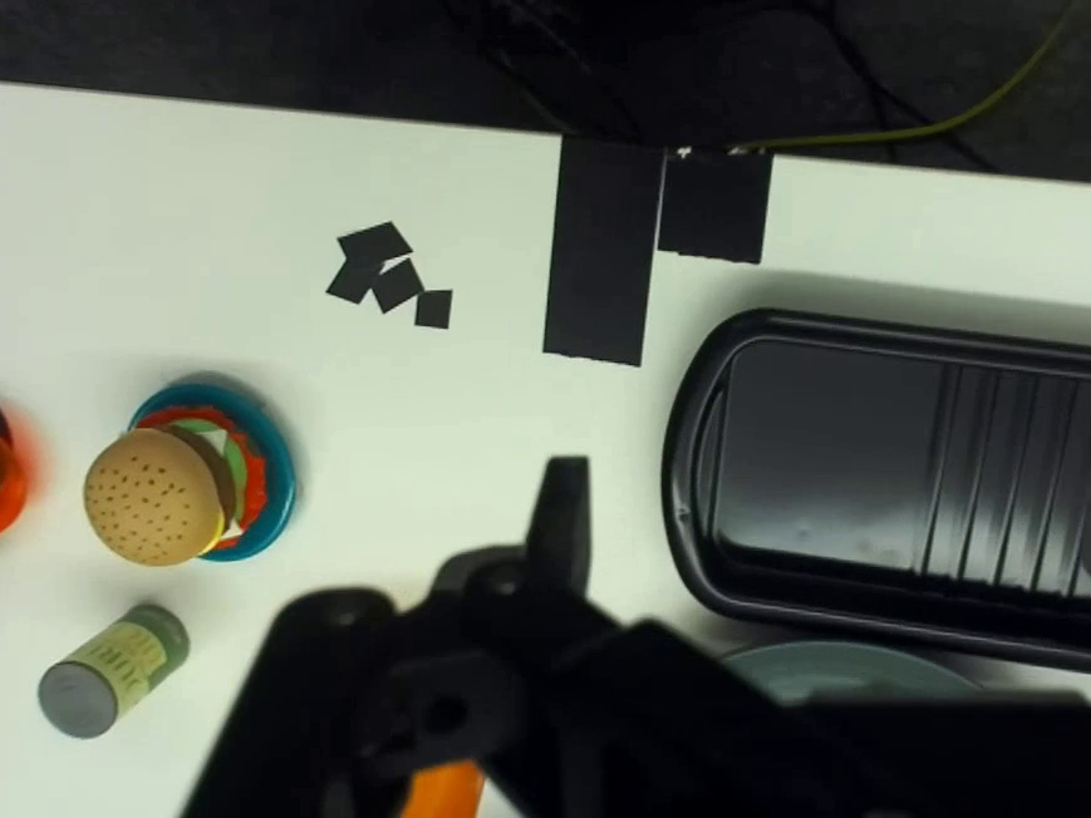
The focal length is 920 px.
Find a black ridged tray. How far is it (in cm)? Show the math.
Position in the image: (826, 454)
Edge pixels: (936, 645), (974, 333)
Size in pixels = sqrt((974 - 936)**2 + (645 - 333)**2) = 314 px
Real size ~ 15.0 cm
Distance from the camera = focal length * real size / size in pixels = 920 * 15.0 / 314 = 43.9 cm
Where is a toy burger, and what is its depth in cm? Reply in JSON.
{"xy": [157, 497], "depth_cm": 43.2}
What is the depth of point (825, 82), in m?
1.155
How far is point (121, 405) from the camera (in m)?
0.497
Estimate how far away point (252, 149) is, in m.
0.455
